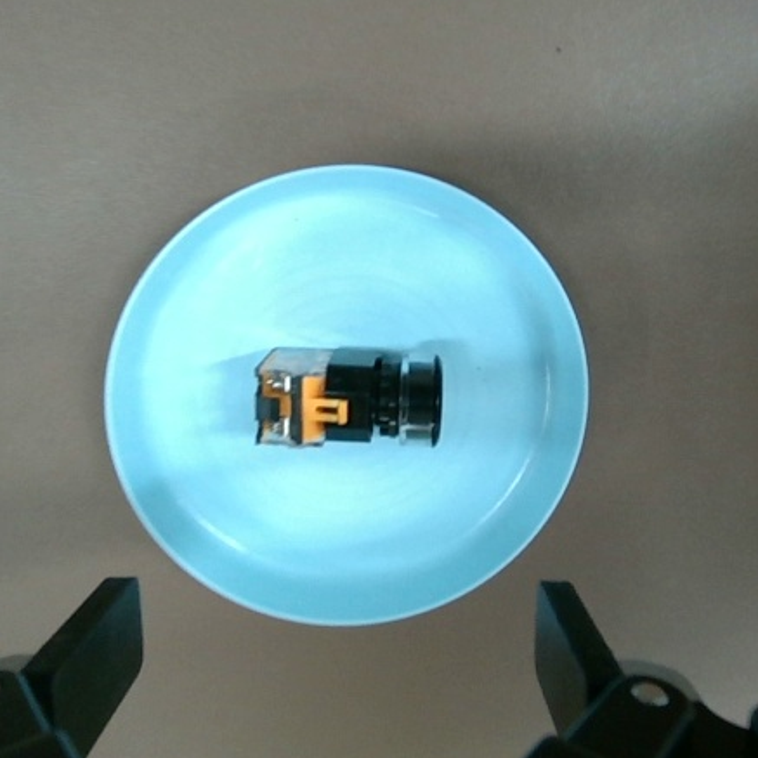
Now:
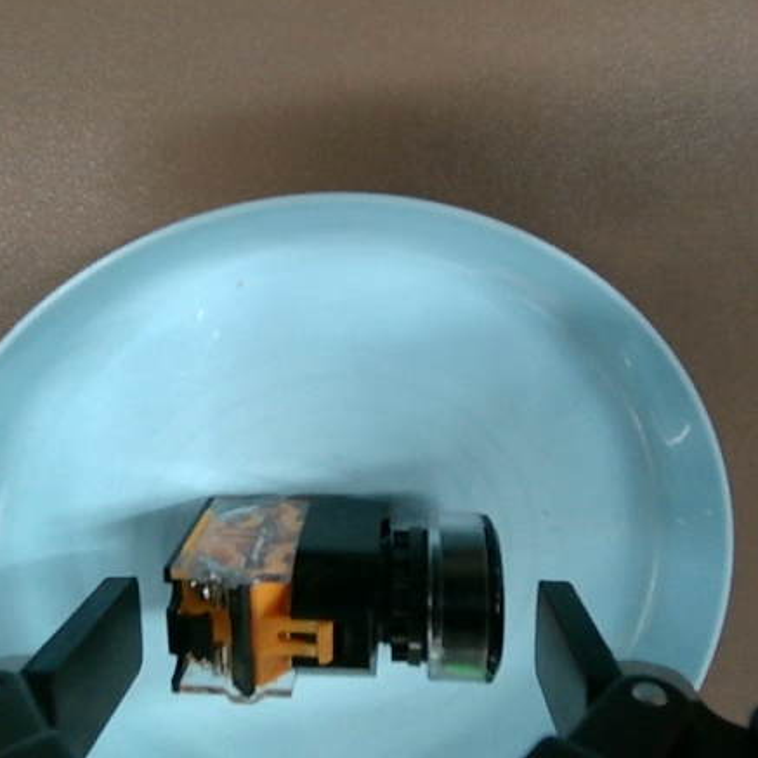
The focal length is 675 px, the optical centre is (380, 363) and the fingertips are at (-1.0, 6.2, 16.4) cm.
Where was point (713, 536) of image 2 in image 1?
[577, 384]
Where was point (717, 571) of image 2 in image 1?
[579, 404]
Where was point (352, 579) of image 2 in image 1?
[359, 380]
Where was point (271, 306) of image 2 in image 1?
[314, 232]
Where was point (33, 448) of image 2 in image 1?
[174, 312]
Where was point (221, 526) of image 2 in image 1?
[283, 357]
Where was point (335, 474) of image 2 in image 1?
[350, 337]
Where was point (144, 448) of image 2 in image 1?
[237, 316]
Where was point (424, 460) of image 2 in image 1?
[404, 332]
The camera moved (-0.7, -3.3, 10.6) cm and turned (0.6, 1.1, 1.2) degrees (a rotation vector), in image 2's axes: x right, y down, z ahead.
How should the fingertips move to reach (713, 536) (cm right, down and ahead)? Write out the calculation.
In image 1: (577, 384)
Lens distortion: small
Without the rotation = (577, 384) rotated by (-0.6, -1.1, -1.2) degrees = (564, 387)
Shift in x = 564 - 713 = -149 px
Pixels from centre = 564 - 380 = 184 px
Depth = (focal length × move right - pixels from centre × move ahead) / shift = (675 × (-0.7) - 184 × 10.6) / (-149) = (-472.5 - 1950.4) / (-149) = -2422.9 / (-149) = 16.3 cm
Right of the camera = (x - centre x) × depth / focal length = (713 - 380) × 16.3 / 675 = 8.0 cm
Down from the camera = (y - centre y) × depth / focal length = (536 - 363) × 16.3 / 675 = 4.2 cm
From the fingertips = (right, down, depth) - fingertips = (8.0, 4.2, 16.3) - (-1.0, 6.2, 16.4) = (9.0, -2.0, -0.1) cm
Between the fingers? no
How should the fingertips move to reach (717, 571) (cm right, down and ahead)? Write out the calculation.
In image 1: (579, 404)
Lens distortion: small
Without the rotation = (579, 404) rotated by (-0.6, -1.1, -1.2) degrees = (566, 407)
Shift in y = 407 - 571 = -164 px
Pixels from centre = 407 - 363 = 44 px
Depth = (focal length × move down - pixels from centre × move ahead) / shift = (675 × (-3.3) - 44 × 10.6) / (-164) = (-2227.5 - 466.4) / (-164) = -2693.9 / (-164) = 16.4 cm
Right of the camera = (x - centre x) × depth / focal length = (717 - 380) × 16.4 / 675 = 8.2 cm
Down from the camera = (y - centre y) × depth / focal length = (571 - 363) × 16.4 / 675 = 5.1 cm
From the fingertips = (right, down, depth) - fingertips = (8.2, 5.1, 16.4) - (-1.0, 6.2, 16.4) = (9.2, -1.1, 0.0) cm
Between the fingers? no
